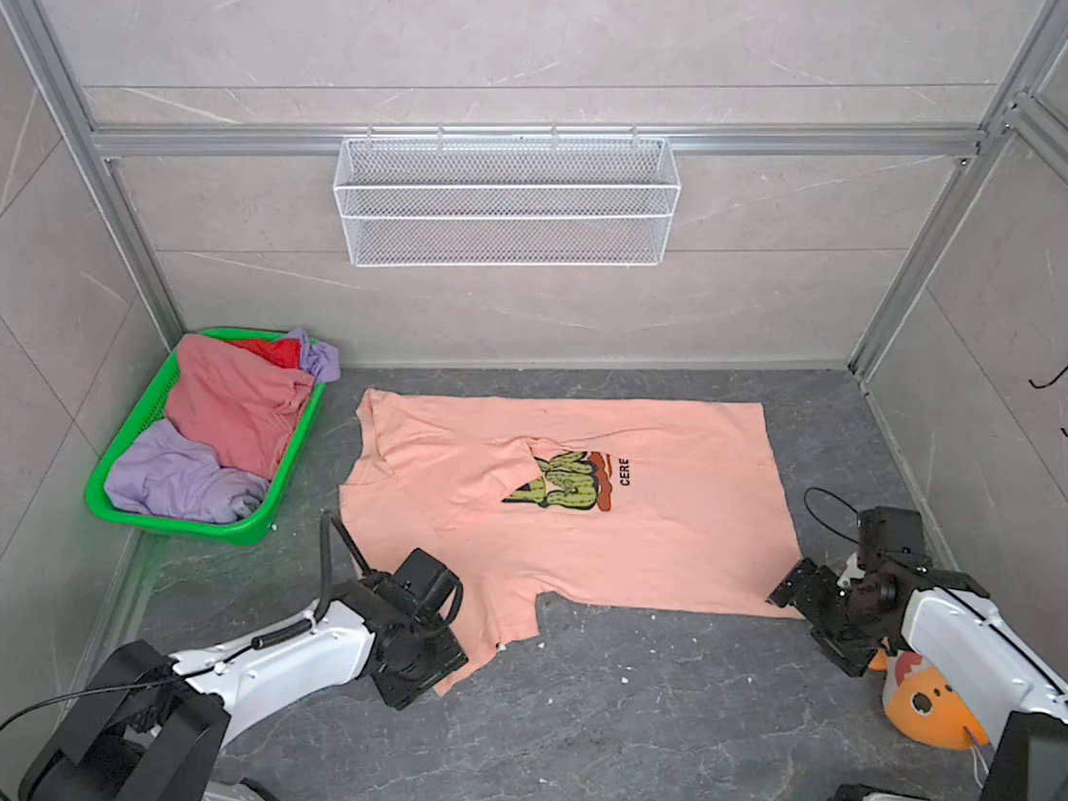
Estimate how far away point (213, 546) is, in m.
1.011
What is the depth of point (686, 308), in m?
1.168
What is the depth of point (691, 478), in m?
1.084
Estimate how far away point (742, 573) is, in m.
0.985
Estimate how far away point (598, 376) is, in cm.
122.3
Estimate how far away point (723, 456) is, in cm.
111.4
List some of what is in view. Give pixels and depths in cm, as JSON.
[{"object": "red t-shirt", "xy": [287, 352], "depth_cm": 107.7}]
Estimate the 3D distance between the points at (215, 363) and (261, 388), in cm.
10.4
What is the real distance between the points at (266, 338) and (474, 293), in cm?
34.0
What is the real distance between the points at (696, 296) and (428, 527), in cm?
57.2
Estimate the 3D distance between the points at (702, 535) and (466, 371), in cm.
48.1
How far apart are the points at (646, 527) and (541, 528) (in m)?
0.153
